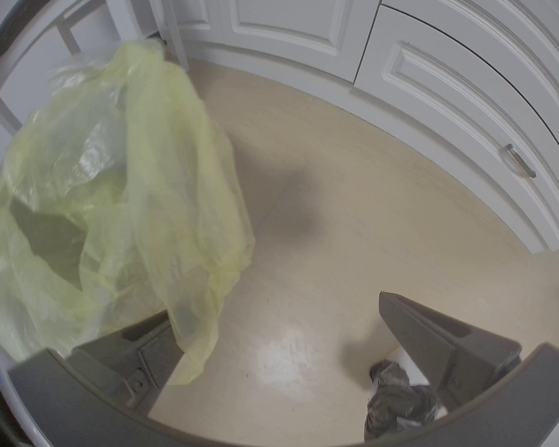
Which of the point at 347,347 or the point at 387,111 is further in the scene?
the point at 387,111

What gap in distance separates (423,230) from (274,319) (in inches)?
12.71

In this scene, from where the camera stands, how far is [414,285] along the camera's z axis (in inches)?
10.58

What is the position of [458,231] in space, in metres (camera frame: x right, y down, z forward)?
(0.399, 0.028, 0.296)

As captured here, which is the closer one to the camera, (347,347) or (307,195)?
(347,347)

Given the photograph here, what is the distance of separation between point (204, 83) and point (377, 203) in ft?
1.922

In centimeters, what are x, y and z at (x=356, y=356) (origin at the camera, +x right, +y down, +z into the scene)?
(11.8, 21.6, 23.9)

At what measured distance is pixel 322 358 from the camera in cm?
24.1

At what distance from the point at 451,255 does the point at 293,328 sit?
1.138 feet

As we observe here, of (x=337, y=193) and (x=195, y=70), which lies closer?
(x=337, y=193)

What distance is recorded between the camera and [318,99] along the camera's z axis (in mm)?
404

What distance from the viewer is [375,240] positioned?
297 mm

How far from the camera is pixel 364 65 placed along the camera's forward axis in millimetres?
255

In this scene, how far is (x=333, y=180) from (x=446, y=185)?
0.300m

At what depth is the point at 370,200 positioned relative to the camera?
12.60 inches

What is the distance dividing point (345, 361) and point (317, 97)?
0.576 m

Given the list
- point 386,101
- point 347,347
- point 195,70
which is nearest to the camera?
point 347,347

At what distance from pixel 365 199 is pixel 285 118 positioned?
0.859ft

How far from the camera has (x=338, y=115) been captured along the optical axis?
15.26 inches

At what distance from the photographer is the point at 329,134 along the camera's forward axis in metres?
0.368

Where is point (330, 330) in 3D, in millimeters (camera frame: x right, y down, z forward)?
(77, 168, 255)

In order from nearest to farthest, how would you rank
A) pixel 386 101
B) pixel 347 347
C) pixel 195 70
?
pixel 347 347
pixel 386 101
pixel 195 70

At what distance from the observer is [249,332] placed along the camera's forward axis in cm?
25.8
